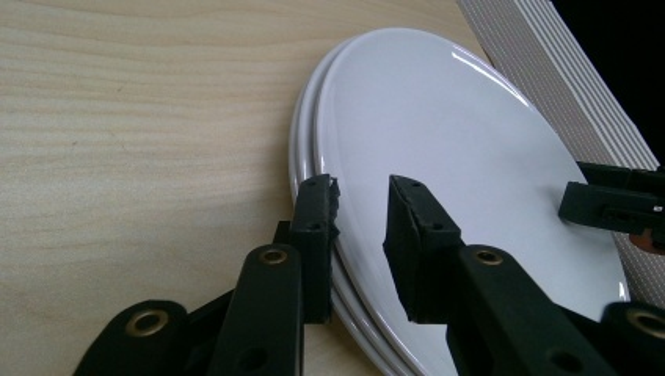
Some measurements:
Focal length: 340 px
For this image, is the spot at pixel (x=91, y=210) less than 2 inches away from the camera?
no
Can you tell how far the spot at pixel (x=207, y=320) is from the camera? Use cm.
Approximately 6.5 centimetres.
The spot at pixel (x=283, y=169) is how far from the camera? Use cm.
I'd estimate 14.8 centimetres.
